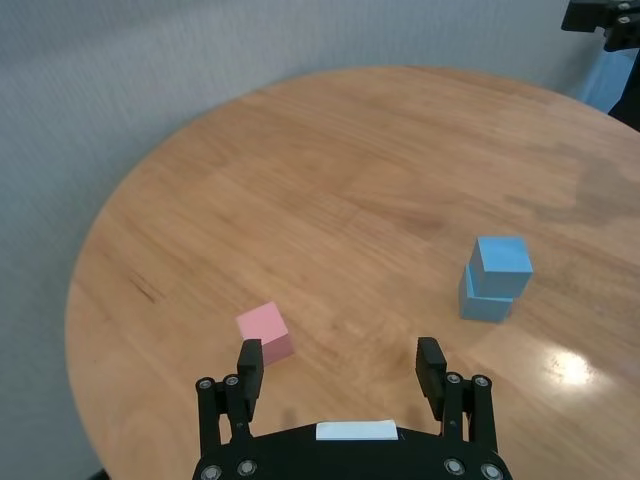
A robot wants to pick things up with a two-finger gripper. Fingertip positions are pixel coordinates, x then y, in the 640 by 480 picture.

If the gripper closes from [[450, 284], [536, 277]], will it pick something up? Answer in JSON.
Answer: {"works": true}

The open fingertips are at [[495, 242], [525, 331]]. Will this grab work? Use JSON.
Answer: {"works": true}

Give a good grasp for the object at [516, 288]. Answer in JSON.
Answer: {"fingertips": [[452, 280], [532, 284]]}

